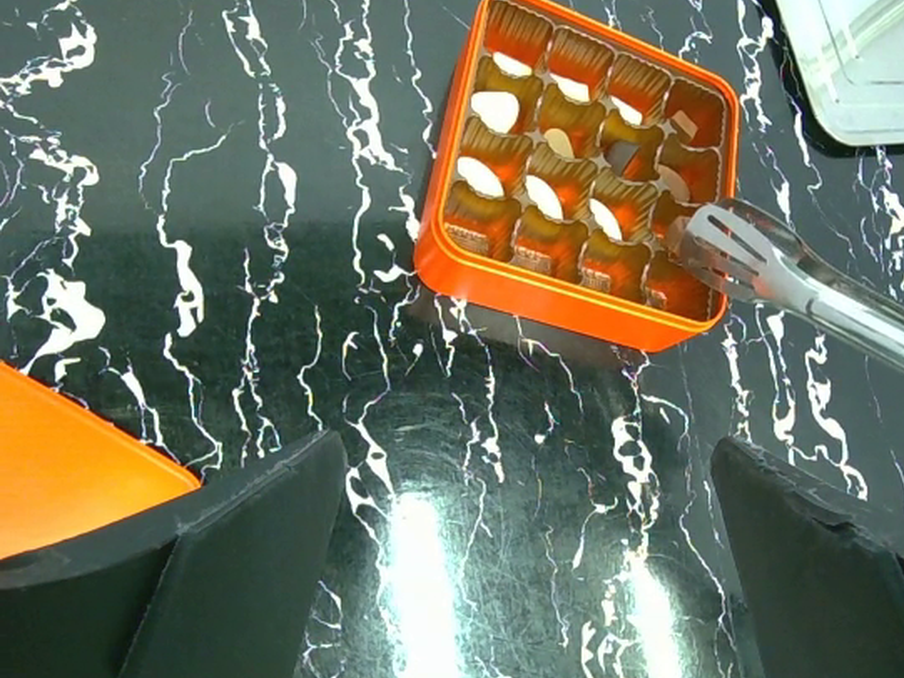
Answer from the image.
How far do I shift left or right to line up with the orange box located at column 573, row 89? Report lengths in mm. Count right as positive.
24
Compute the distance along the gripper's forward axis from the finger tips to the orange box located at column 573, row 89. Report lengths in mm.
341
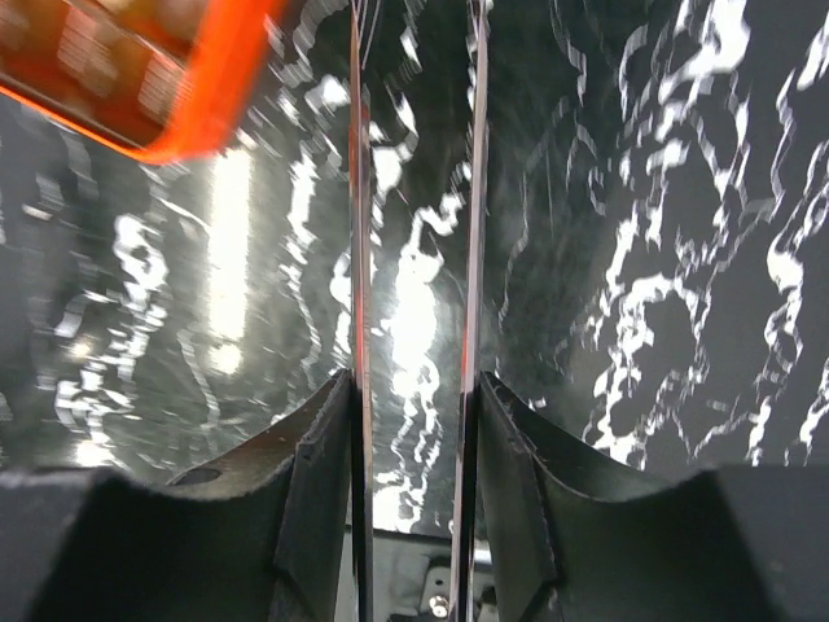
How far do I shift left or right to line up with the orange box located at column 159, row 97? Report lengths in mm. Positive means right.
-136
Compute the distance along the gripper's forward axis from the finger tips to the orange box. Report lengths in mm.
181
